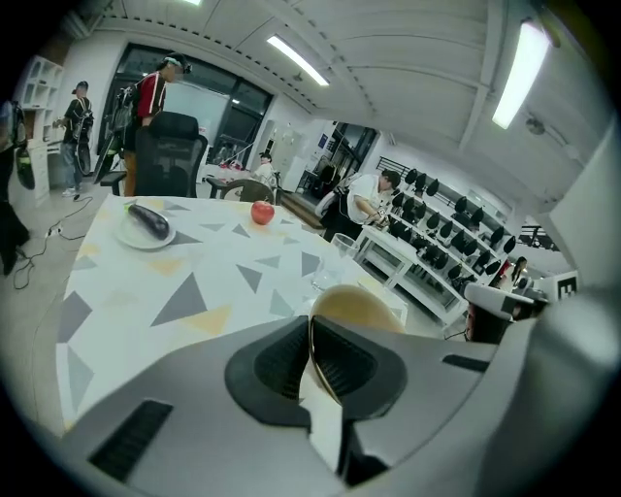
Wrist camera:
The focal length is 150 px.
> Give the depth of the spot at (423, 278) relative to the camera.
2.7 meters
> depth from camera for the spot at (412, 153)
5.4 meters
> Could you check which is nearer to the camera, the spot at (413, 147) or the spot at (433, 320)?
The spot at (433, 320)
